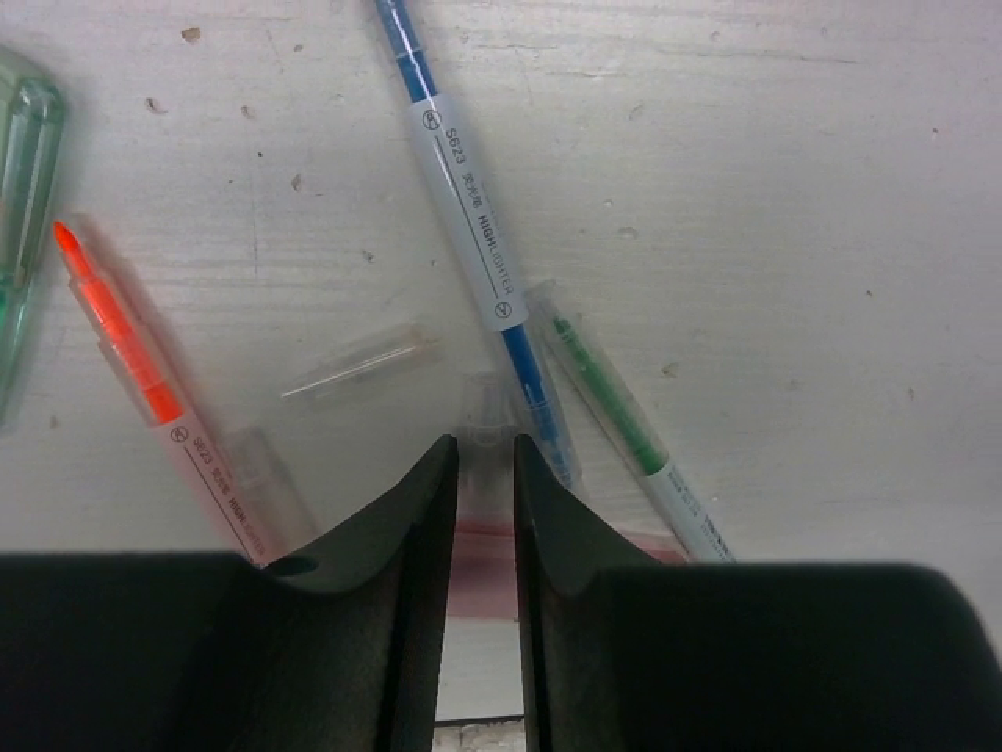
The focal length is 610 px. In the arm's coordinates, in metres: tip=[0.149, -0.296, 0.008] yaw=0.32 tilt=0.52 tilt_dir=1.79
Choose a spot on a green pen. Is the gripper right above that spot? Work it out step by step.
Green pen: pixel (627, 442)
Going straight down, the gripper lands at: (476, 471)
Error right in the picture ~ 0.037 m
Error up in the picture ~ 0.009 m
Picture right, in the arm's axes = (cos(yaw), sin(yaw)) = (cos(0.32), sin(0.32)) = (0.949, 0.315)
Picture up, in the arm's axes = (-sin(yaw), cos(yaw)) = (-0.315, 0.949)
Move = error right * picture right + error up * picture up = 0.037 * (0.949, 0.315) + 0.009 * (-0.315, 0.949) = (0.032, 0.020) m
New position = tip + move = (0.149, -0.296) + (0.032, 0.020) = (0.181, -0.276) m
Length of the move = sqrt(0.032**2 + 0.020**2) = 0.038 m
Lined up (within 0.02 m)? 0.038 >= 0.02, so no
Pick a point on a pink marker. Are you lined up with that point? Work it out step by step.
Pink marker: pixel (470, 550)
Going straight down, the gripper lands at: (476, 471)
Error right in the picture ~ -0.002 m
Error up in the picture ~ -0.020 m
Picture right, in the arm's axes = (cos(yaw), sin(yaw)) = (cos(0.32), sin(0.32)) = (0.949, 0.315)
Picture up, in the arm's axes = (-sin(yaw), cos(yaw)) = (-0.315, 0.949)
Move = error right * picture right + error up * picture up = -0.002 * (0.949, 0.315) + (-0.020) * (-0.315, 0.949) = (0.004, -0.020) m
New position = tip + move = (0.149, -0.296) + (0.004, -0.020) = (0.153, -0.316) m
Length of the move = sqrt(0.004**2 + (-0.020)**2) = 0.02040 m
Lined up (within 0.02 m)? 0.02040 >= 0.02, so no
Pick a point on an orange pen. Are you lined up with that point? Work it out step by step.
Orange pen: pixel (135, 367)
Going straight down, the gripper lands at: (476, 471)
Error right in the picture ~ -0.074 m
Error up in the picture ~ 0.031 m
Picture right, in the arm's axes = (cos(yaw), sin(yaw)) = (cos(0.32), sin(0.32)) = (0.949, 0.315)
Picture up, in the arm's axes = (-sin(yaw), cos(yaw)) = (-0.315, 0.949)
Move = error right * picture right + error up * picture up = -0.074 * (0.949, 0.315) + 0.031 * (-0.315, 0.949) = (-0.080, 0.006) m
New position = tip + move = (0.149, -0.296) + (-0.080, 0.006) = (0.069, -0.290) m
Length of the move = sqrt((-0.080)**2 + 0.006**2) = 0.080 m
Lined up (within 0.02 m)? 0.080 >= 0.02, so no
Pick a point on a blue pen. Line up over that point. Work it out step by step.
Blue pen: pixel (470, 237)
Going straight down, the gripper lands at: (476, 471)
Error right in the picture ~ -0.001 m
Error up in the picture ~ 0.058 m
Picture right, in the arm's axes = (cos(yaw), sin(yaw)) = (cos(0.32), sin(0.32)) = (0.949, 0.315)
Picture up, in the arm's axes = (-sin(yaw), cos(yaw)) = (-0.315, 0.949)
Move = error right * picture right + error up * picture up = -0.001 * (0.949, 0.315) + 0.058 * (-0.315, 0.949) = (-0.019, 0.055) m
New position = tip + move = (0.149, -0.296) + (-0.019, 0.055) = (0.130, -0.241) m
Length of the move = sqrt((-0.019)**2 + 0.055**2) = 0.058 m
Already lined up (within 0.02 m)? 0.058 >= 0.02, so no
